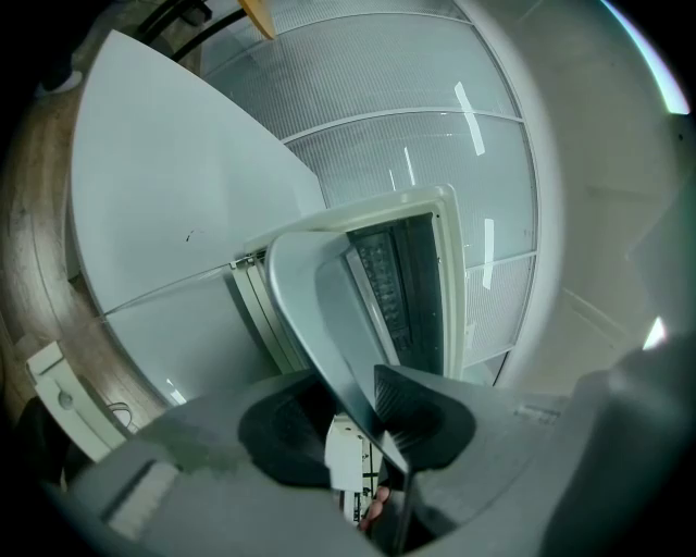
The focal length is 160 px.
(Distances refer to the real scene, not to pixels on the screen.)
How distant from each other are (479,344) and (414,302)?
4.803 feet

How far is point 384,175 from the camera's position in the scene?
0.836 metres

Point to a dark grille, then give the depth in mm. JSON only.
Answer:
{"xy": [382, 267], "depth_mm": 400}

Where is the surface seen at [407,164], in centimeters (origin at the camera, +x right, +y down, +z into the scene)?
(31.5, -67.5, 80.5)

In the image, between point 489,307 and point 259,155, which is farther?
point 489,307

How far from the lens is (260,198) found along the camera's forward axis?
0.846 ft

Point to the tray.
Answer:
(315, 293)

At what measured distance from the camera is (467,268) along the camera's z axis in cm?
101.2

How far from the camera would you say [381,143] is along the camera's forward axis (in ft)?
2.512

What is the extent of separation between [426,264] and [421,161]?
941mm

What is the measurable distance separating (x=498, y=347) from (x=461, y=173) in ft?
5.473

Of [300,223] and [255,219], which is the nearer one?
[300,223]

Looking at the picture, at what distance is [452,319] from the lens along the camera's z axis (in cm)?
18.9

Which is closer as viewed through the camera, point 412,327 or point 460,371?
point 460,371

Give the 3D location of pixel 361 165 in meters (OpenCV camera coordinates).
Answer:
(0.051, -0.660, 0.821)

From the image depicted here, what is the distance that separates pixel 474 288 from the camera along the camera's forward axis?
1066 mm

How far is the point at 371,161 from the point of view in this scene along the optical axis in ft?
2.656

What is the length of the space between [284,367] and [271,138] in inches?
20.37

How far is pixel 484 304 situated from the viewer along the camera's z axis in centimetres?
111.1
